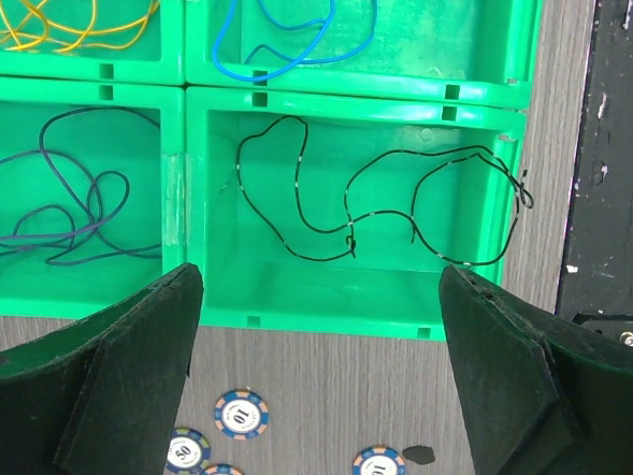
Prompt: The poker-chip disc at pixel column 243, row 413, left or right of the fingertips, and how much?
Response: left 6.5 centimeters

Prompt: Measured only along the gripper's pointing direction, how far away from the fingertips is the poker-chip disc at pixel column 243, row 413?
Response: 2.7 centimeters

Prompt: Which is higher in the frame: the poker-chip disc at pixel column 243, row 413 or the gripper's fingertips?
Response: the gripper's fingertips

